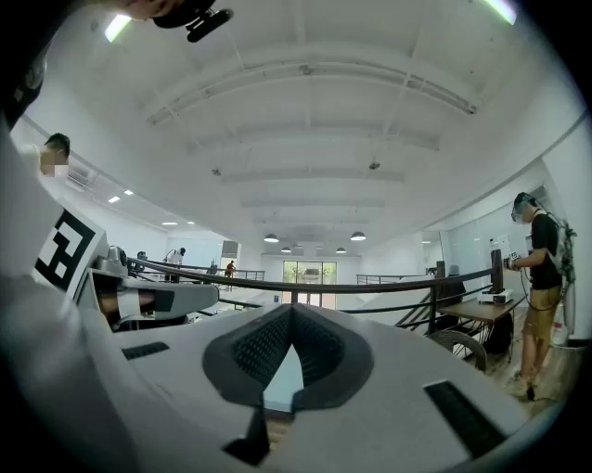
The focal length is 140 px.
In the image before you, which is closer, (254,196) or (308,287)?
(308,287)

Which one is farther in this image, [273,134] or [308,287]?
[273,134]

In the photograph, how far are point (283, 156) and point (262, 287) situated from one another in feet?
10.05

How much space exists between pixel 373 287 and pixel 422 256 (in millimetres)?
3842

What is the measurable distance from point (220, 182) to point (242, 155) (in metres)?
1.44

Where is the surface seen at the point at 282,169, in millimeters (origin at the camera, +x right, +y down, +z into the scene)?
(-369, -1851, 3612)

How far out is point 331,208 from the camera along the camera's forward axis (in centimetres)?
518.4

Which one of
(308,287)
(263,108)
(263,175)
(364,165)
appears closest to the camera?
(308,287)

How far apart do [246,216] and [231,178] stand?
223.6cm

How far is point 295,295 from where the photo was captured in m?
1.20

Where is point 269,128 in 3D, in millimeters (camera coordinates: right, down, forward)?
(-523, -2143, 2335)

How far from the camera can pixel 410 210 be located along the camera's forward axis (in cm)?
328.4

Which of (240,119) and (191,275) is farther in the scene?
(240,119)

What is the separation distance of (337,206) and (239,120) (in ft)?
13.25

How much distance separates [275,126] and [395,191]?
4025 millimetres

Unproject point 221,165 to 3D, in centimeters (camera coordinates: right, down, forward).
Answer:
(-203.4, -192.7, 329.7)

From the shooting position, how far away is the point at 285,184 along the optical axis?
4188mm

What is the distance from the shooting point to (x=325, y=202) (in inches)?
193.76

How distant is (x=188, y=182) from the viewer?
10.998ft

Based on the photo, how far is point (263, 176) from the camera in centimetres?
383.5

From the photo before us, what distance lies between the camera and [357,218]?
224.88 inches

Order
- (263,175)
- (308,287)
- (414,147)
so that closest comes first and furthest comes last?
1. (308,287)
2. (414,147)
3. (263,175)

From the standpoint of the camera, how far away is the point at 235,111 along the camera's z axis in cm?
189.7
